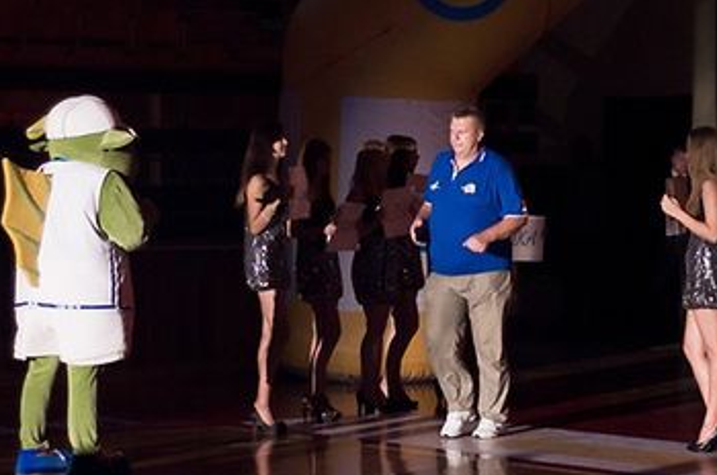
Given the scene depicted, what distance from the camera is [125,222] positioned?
12246 millimetres

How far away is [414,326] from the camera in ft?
51.5

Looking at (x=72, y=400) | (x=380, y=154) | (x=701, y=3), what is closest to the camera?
(x=72, y=400)

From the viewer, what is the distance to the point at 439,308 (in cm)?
1422

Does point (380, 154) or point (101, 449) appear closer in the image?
point (101, 449)

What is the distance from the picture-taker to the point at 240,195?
14.8 metres

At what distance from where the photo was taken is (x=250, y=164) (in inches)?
570

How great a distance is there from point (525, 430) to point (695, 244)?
178 cm

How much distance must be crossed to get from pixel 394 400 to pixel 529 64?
1008cm

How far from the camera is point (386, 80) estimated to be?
17247 millimetres

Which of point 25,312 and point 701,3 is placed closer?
point 25,312

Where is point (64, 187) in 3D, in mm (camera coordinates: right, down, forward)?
(-1459, -249, 12414)

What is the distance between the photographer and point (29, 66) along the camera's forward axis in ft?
63.8

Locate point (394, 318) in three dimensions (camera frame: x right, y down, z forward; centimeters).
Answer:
(23, 51, 1566)

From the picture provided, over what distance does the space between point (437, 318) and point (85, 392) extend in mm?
2641

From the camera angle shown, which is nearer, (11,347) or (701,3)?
(11,347)

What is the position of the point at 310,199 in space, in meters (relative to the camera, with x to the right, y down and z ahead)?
(-0.30, -0.24, 15.54)

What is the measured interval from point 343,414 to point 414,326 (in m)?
0.73

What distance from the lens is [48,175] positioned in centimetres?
1263

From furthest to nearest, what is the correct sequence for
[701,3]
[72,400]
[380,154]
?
[701,3], [380,154], [72,400]

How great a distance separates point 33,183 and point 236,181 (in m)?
8.51

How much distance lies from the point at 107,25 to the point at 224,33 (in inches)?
52.8

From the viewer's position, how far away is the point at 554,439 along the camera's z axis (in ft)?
47.1
